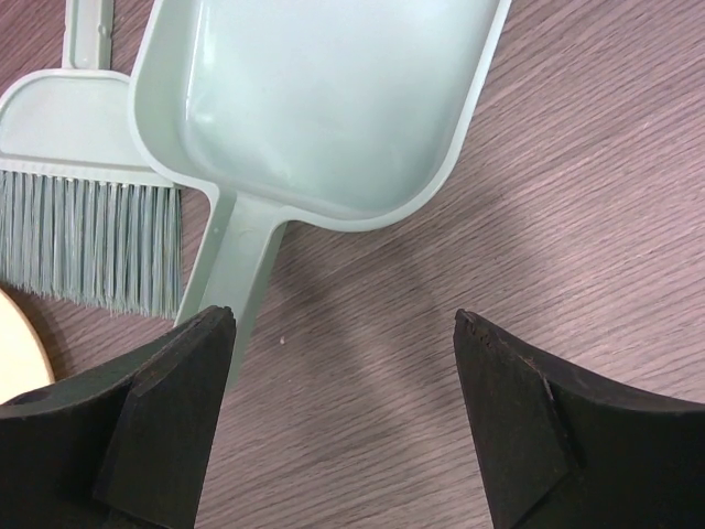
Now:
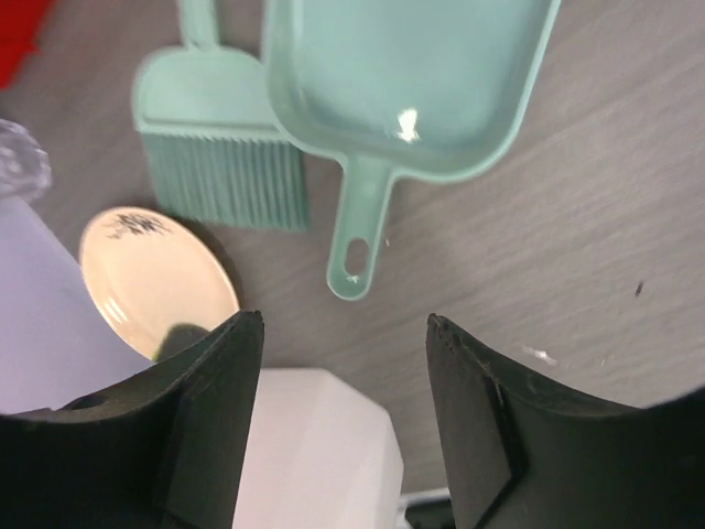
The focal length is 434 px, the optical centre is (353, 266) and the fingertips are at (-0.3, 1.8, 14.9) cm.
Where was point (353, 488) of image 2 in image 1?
out of view
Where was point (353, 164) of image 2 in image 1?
[227, 199]
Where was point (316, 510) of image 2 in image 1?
out of view
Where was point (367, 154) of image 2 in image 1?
[255, 198]
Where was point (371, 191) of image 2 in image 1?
[250, 238]
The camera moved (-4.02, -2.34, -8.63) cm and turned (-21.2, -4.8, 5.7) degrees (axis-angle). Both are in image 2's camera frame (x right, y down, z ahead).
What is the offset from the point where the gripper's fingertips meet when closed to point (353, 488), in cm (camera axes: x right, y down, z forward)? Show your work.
In image 1: out of view, so can't triangulate
Estimated depth: about 28.8 cm
Right of the camera: about 0.0 cm
Down from the camera: about 14.9 cm
From the fingertips = (right, down, depth) - fingertips = (0.0, 14.9, 28.8) - (-0.3, 1.8, 14.9) = (0.3, 13.1, 13.9) cm
Would closing now pinch that exact spot? no
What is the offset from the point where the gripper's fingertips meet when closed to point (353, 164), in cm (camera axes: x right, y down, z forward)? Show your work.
In image 1: (227, 199)
Lens distortion: small
Corrected for the turn = (227, 199) rotated by (21.2, 4.8, -5.7) degrees = (237, 33)
Parallax in y = 33 - 164 = -131 px
Pixels from centre = 33 - 266 = -233 px
Depth = (focal length * move down - pixels from centre * move ahead) / parallax = (434 * (-2.34) - (-233) * (-8.63)) / (-131) = (-1015.56 - 2010.79) / (-131) = -3026.35 / (-131) = 23.1 cm
Right of the camera = (x - centre x) * depth / focal length = (353 - 353) * 23.1 / 434 = 0.0 cm
Down from the camera = (y - centre y) * depth / focal length = (164 - 266) * 23.1 / 434 = -5.4 cm
From the fingertips = (right, down, depth) - fingertips = (0.0, -5.4, 23.1) - (-0.3, 1.8, 14.9) = (0.3, -7.2, 8.2) cm
Would closing now pinch that exact spot? no
